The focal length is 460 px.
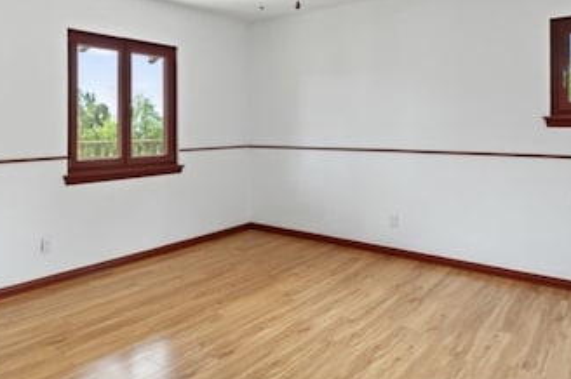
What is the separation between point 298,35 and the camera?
4.94 m

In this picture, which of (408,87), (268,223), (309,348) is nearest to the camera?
(309,348)

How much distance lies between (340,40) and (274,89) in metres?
0.94

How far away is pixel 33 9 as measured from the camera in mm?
3147

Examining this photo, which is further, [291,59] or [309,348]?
[291,59]

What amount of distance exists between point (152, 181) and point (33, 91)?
1.39 metres

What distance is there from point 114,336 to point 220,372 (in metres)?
0.75

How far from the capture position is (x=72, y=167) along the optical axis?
11.8 feet

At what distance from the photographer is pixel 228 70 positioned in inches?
199

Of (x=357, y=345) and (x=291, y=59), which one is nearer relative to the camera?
(x=357, y=345)

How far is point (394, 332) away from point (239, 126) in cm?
305

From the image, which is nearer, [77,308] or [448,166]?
[77,308]

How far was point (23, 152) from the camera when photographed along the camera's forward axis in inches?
127

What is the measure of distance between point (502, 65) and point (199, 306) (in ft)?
9.87

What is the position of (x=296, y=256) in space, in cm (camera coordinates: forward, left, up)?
(448, -8, -60)

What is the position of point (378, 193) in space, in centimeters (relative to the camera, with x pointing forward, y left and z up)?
(462, -86, -1)

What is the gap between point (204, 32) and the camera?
4691 millimetres

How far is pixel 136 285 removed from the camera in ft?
11.6

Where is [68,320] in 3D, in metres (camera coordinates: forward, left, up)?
(2.89, 1.37, -0.82)

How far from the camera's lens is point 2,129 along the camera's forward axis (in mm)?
3083

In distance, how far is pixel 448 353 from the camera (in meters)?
2.75

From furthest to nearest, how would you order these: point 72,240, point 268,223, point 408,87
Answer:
point 268,223, point 408,87, point 72,240

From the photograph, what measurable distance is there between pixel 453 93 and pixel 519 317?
1.84 meters
